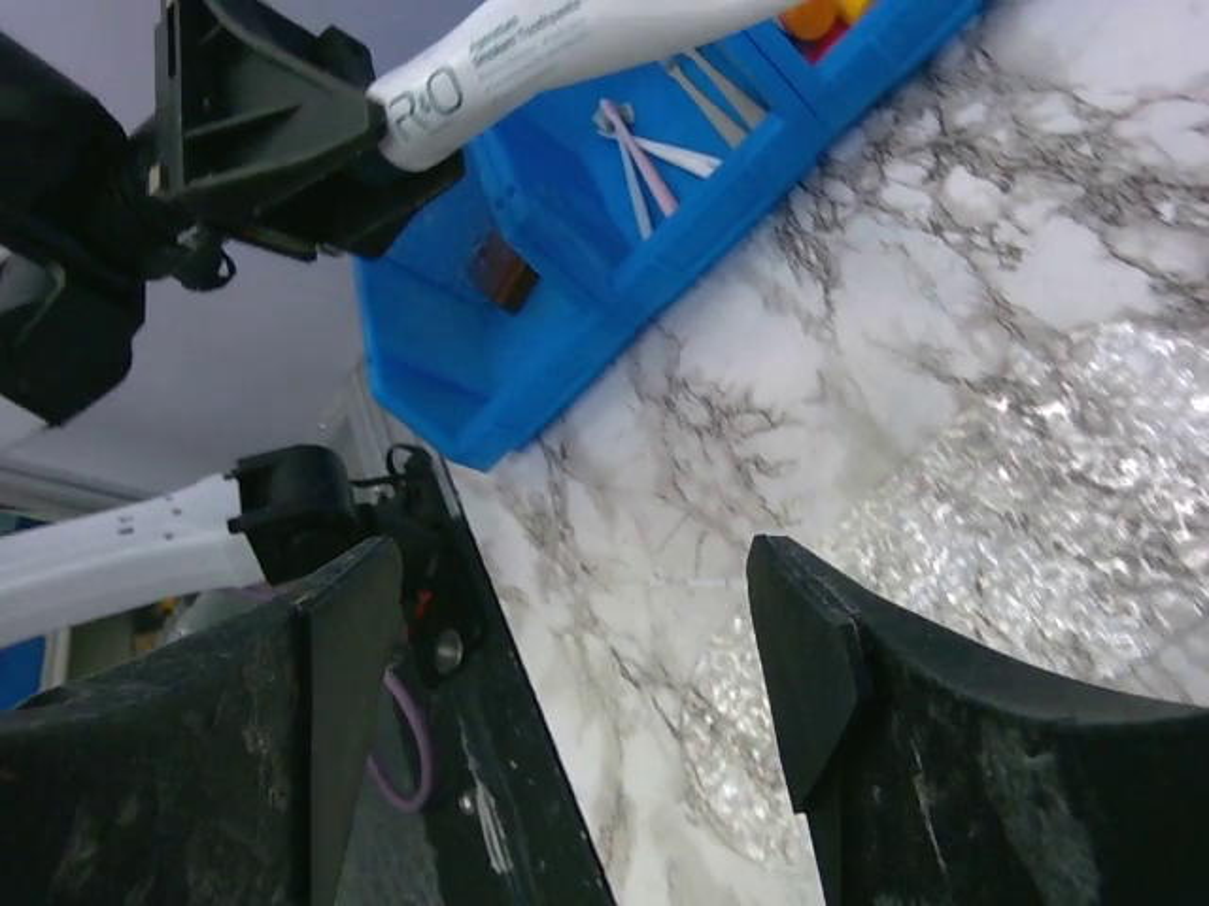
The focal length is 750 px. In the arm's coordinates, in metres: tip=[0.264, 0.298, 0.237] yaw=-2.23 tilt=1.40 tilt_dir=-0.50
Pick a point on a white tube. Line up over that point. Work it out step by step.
White tube: at (518, 48)
Going straight down, the gripper lands at: (954, 680)
Error right in the picture ≈ -0.008 m
Error up in the picture ≈ 0.146 m
Picture right, in the arm's axes = (cos(yaw), sin(yaw)) = (cos(-2.23), sin(-2.23)) = (-0.612, -0.790)
Picture up, in the arm's axes = (-sin(yaw), cos(yaw)) = (0.790, -0.612)
Move = error right × picture right + error up × picture up = -0.008 × (-0.612, -0.790) + 0.146 × (0.790, -0.612) = (0.120, -0.083) m
New position = tip + move = (0.264, 0.298) + (0.120, -0.083) = (0.384, 0.215) m
Distance to move = √(0.120² + (-0.083)²) = 0.146 m
Lined up already (within 0.02 m)? 0.146 ≥ 0.02, so no
